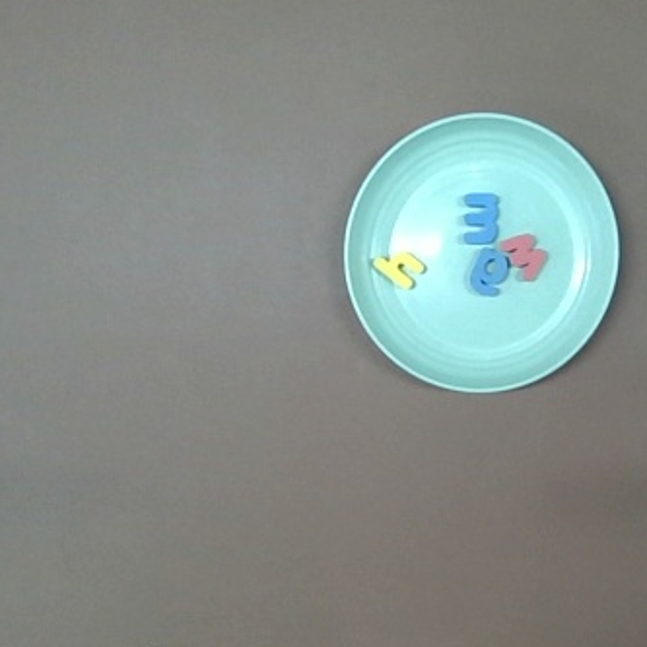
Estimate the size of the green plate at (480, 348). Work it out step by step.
Real span ≈ 20.0 cm
Edges: (481, 113), (481, 393)
Apparent span = 393 − 113 = 280 px
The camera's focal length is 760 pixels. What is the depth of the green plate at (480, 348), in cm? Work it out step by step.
Distance from the camera = focal length × real span ÷ apparent span = 760 × 20.0 ÷ 280 = 54.3 cm
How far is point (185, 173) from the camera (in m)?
0.58
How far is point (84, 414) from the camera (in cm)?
62.0
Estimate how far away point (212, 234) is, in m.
0.59
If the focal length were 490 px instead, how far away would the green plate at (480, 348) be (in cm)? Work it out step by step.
Distance from the camera = focal length × real span ÷ apparent span = 490 × 20.0 ÷ 280 = 35.0 cm
